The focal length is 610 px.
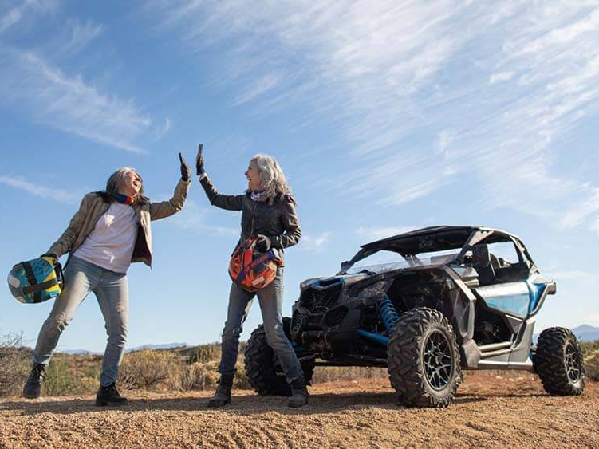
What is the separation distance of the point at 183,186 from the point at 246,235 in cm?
96

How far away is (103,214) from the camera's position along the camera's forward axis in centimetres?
609

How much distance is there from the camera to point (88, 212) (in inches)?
238

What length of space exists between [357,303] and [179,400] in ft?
7.61

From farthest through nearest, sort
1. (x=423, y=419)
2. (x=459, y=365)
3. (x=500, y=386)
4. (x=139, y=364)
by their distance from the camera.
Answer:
(x=139, y=364), (x=500, y=386), (x=459, y=365), (x=423, y=419)

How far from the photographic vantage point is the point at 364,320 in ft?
22.2

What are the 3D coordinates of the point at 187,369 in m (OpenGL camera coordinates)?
(-2.24, -2.92, -12.40)

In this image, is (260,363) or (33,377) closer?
(33,377)

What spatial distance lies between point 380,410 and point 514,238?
14.2 ft

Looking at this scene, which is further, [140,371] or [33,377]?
[140,371]

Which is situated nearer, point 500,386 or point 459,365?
point 459,365

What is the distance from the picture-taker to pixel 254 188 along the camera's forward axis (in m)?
6.13

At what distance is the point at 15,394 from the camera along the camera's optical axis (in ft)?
31.7

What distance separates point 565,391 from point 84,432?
250 inches

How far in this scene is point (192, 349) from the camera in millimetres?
20289

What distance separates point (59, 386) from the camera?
35.4 ft

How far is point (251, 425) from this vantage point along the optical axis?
4521 mm

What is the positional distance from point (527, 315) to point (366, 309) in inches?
98.8

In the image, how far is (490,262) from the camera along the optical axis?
24.9 ft

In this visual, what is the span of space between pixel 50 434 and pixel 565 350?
6.61 metres

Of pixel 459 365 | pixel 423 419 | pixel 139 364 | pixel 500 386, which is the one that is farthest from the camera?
pixel 139 364

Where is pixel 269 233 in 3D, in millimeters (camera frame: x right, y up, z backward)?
(-286, -86, -5992)

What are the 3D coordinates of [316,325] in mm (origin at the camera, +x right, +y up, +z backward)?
(178, -1066, -6451)
